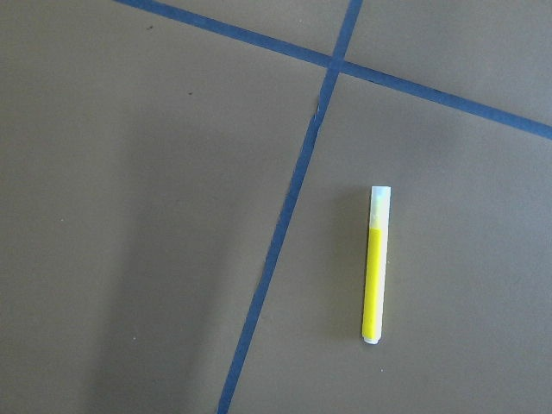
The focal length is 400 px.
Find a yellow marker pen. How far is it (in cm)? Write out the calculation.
Pixel: (380, 203)
Edge pixels: (370, 343), (381, 186)
Span in the image = √((381 - 370)² + (343 - 186)²) = 157 px
Real span ≈ 13.4 cm
Depth = focal length · real span / span in the image = 400 · 13.4 / 157 = 34.1 cm
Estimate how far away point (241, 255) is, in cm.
34.6
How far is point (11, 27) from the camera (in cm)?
34.2
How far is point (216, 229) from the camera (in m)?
0.345
